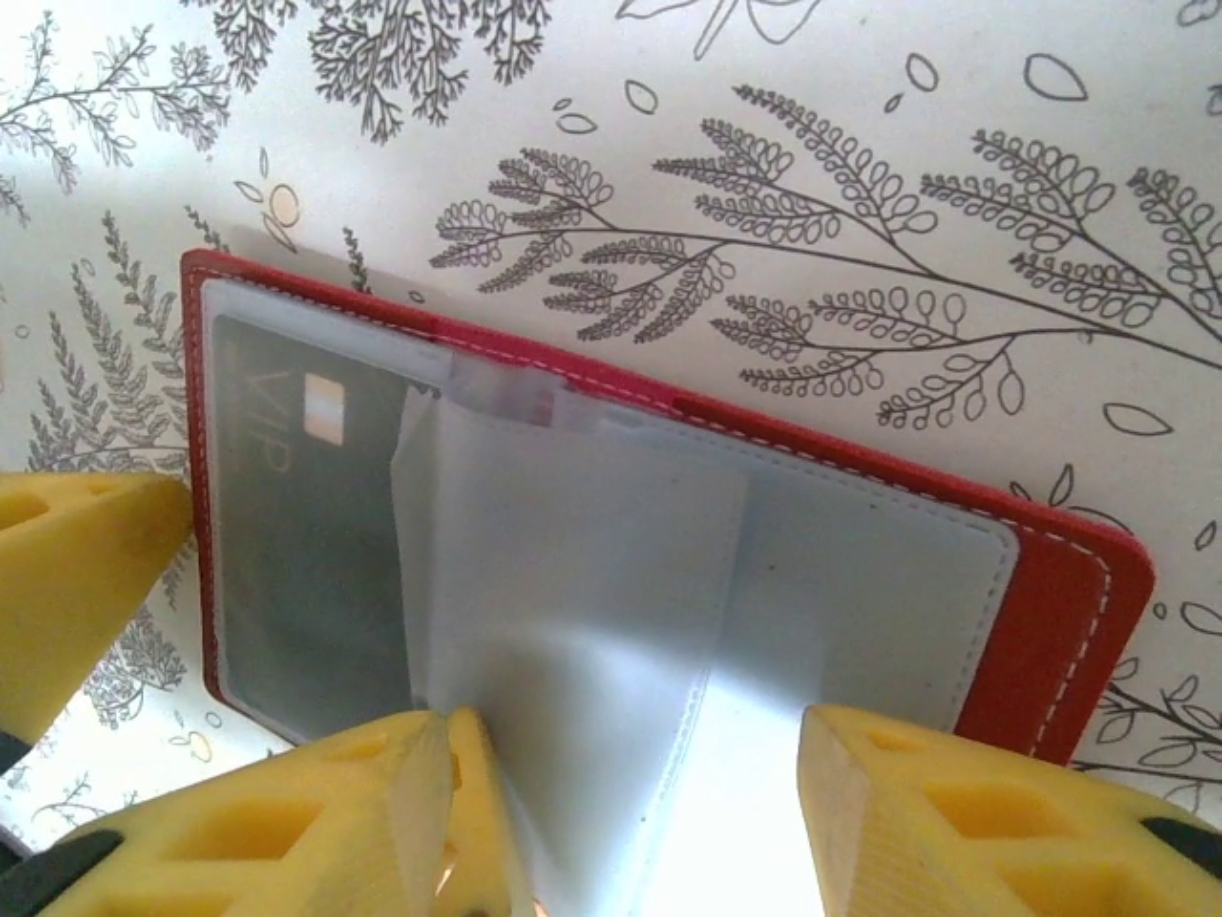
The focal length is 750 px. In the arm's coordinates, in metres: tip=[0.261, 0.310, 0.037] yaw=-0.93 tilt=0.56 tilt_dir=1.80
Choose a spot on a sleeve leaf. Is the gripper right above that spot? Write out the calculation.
Sleeve leaf: at (573, 574)
Spot straight below the gripper: (685, 678)
Error right in the picture ~ -0.018 m
Error up in the picture ~ 0.013 m
Picture right, in the arm's axes = (cos(yaw), sin(yaw)) = (cos(-0.93), sin(-0.93)) = (0.598, -0.802)
Picture up, in the arm's axes = (-sin(yaw), cos(yaw)) = (0.802, 0.598)
Move = error right * picture right + error up * picture up = -0.018 * (0.598, -0.802) + 0.013 * (0.802, 0.598) = (0.000, 0.022) m
Goal = tip + move = (0.261, 0.310) + (0.000, 0.022) = (0.261, 0.332) m
Length of the move = sqrt(0.000**2 + 0.022**2) = 0.022 m
Lined up (within 0.02 m)? 0.022 >= 0.02, so no
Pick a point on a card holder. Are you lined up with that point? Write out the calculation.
Card holder: at (1068, 612)
Spot straight below the gripper: (685, 678)
Error right in the picture ~ 0.047 m
Error up in the picture ~ 0.019 m
Picture right, in the arm's axes = (cos(yaw), sin(yaw)) = (cos(-0.93), sin(-0.93)) = (0.598, -0.802)
Picture up, in the arm's axes = (-sin(yaw), cos(yaw)) = (0.802, 0.598)
Move = error right * picture right + error up * picture up = 0.047 * (0.598, -0.802) + 0.019 * (0.802, 0.598) = (0.043, -0.026) m
Goal = tip + move = (0.261, 0.310) + (0.043, -0.026) = (0.304, 0.284) m
Length of the move = sqrt(0.043**2 + (-0.026)**2) = 0.050 m
Lined up (within 0.02 m)? 0.050 >= 0.02, so no
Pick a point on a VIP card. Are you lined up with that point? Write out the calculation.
VIP card: at (316, 554)
Spot straight below the gripper: (685, 678)
Error right in the picture ~ -0.075 m
Error up in the picture ~ 0.006 m
Picture right, in the arm's axes = (cos(yaw), sin(yaw)) = (cos(-0.93), sin(-0.93)) = (0.598, -0.802)
Picture up, in the arm's axes = (-sin(yaw), cos(yaw)) = (0.802, 0.598)
Move = error right * picture right + error up * picture up = -0.075 * (0.598, -0.802) + 0.006 * (0.802, 0.598) = (-0.040, 0.064) m
Goal = tip + move = (0.261, 0.310) + (-0.040, 0.064) = (0.221, 0.374) m
Length of the move = sqrt((-0.040)**2 + 0.064**2) = 0.075 m
Lined up (within 0.02 m)? 0.075 >= 0.02, so no
